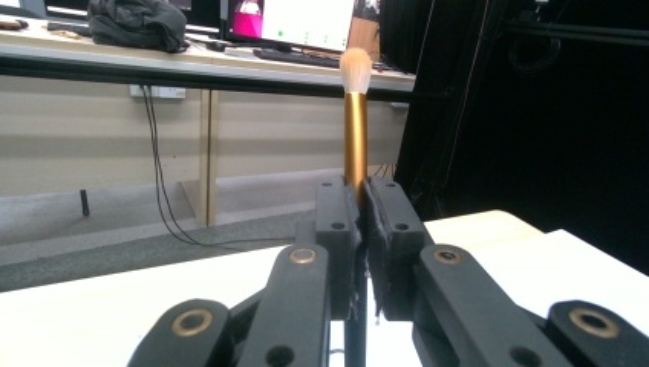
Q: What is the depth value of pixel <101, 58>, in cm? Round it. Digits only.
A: 87
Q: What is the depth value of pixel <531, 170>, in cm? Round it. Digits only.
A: 122
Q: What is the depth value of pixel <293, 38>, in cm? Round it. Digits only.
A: 161
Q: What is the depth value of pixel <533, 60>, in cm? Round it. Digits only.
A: 124
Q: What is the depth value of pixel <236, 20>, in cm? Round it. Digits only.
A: 145
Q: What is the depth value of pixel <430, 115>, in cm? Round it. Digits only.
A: 133
